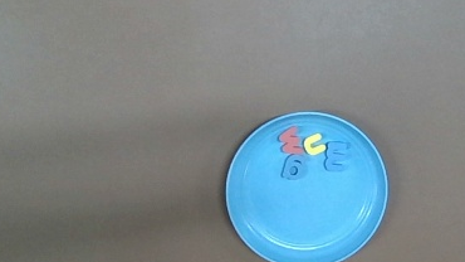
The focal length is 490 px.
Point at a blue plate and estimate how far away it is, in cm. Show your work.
Pixel: (308, 178)
Opposite edges: (226, 190), (387, 190)
Size in the image = 387 − 226 = 161 px
Physical size ≈ 19.7 cm
Depth = focal length × physical size ÷ size in the image = 490 × 19.7 ÷ 161 = 60.0 cm
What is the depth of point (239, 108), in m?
0.593
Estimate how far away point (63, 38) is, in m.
0.567
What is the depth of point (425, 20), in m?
0.585
